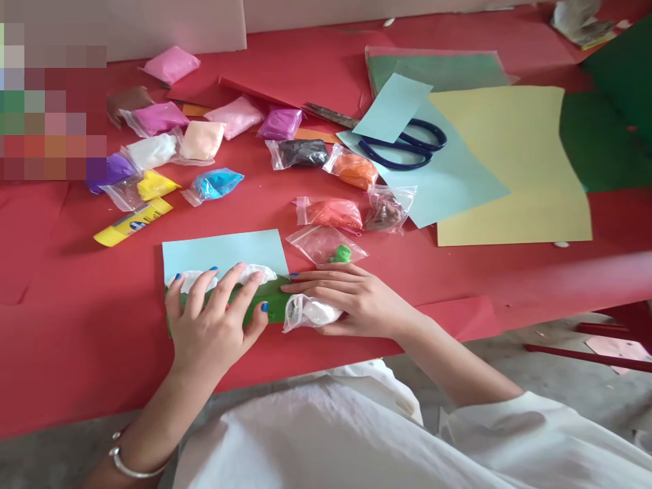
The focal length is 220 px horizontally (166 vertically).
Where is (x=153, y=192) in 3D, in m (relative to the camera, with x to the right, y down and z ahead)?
(-0.213, -0.087, 0.233)

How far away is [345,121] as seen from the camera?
1.066ft

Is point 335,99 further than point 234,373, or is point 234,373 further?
point 335,99

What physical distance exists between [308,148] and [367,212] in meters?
0.131

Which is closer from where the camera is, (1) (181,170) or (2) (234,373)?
(2) (234,373)

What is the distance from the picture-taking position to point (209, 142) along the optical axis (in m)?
0.259

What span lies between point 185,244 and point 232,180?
0.118 metres

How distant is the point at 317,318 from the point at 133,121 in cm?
38.3

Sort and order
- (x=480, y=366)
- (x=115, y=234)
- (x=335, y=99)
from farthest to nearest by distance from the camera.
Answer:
1. (x=335, y=99)
2. (x=480, y=366)
3. (x=115, y=234)

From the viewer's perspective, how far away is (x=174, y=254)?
0.234 m

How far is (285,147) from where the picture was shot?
276 millimetres

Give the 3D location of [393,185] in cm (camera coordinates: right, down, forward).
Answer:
(8.1, -9.9, 31.1)

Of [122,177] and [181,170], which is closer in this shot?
[122,177]

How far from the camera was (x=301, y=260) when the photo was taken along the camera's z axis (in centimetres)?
27.1

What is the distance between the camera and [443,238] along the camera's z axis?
32.4 cm

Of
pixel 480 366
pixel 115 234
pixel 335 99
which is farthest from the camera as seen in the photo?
pixel 335 99

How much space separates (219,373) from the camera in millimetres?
191

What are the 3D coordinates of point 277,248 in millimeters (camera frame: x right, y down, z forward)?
(-62, 7, 268)

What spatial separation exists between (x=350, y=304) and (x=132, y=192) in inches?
11.90

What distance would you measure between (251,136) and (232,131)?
0.088ft

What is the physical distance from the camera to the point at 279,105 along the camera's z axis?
287mm

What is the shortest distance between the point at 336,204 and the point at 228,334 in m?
0.219

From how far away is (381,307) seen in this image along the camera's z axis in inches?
9.04
